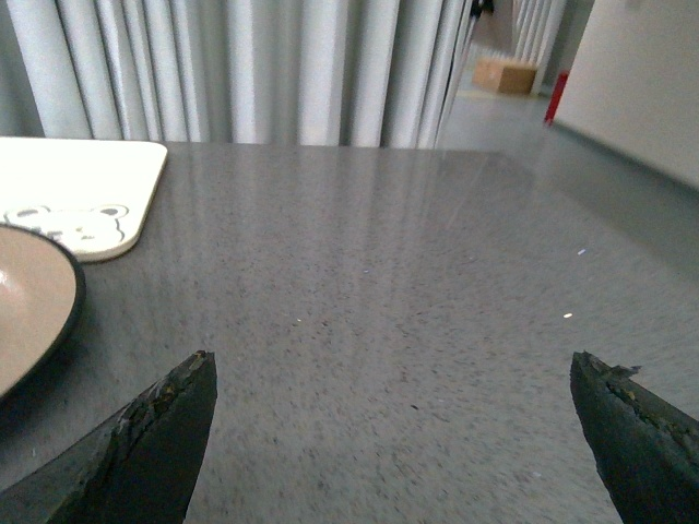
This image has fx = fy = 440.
Compared with the jaws, the plate at column 42, row 278 is off to the left.
In camera coordinates, the plate at column 42, row 278 has a depth of 10.0 inches.
